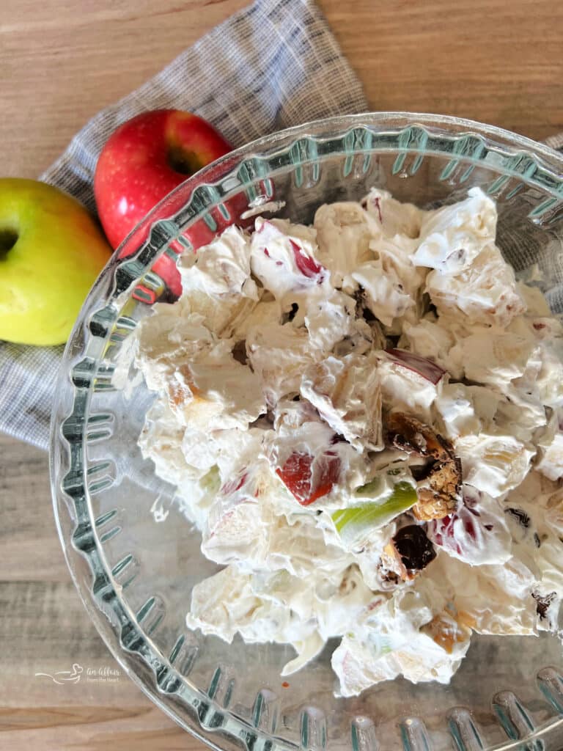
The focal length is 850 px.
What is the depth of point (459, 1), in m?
0.39
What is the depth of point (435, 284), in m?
0.32
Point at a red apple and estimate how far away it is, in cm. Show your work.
Pixel: (151, 171)
Opposite edges: (112, 245), (182, 113)
Size in pixels = √((182 - 112)² + (245 - 113)²) = 149 px
Real size ≈ 6.6 cm
Depth = focal length × real size / size in pixels = 850 × 6.6 / 149 = 37.7 cm
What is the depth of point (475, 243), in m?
0.31
